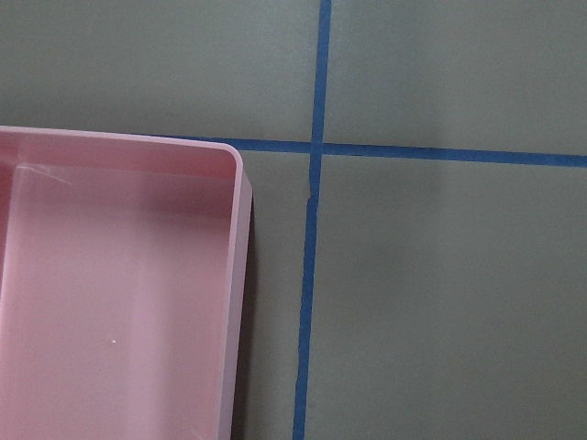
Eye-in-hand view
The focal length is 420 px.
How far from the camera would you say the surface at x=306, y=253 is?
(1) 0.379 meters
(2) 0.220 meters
1
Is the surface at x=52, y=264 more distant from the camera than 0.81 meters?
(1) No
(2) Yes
1
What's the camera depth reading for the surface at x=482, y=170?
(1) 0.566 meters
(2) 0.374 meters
2
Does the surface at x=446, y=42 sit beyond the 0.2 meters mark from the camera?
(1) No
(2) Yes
2
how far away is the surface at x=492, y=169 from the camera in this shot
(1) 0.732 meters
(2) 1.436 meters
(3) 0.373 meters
3
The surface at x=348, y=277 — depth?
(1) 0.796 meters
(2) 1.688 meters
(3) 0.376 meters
3
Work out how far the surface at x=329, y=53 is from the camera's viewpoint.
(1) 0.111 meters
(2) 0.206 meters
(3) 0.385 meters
3
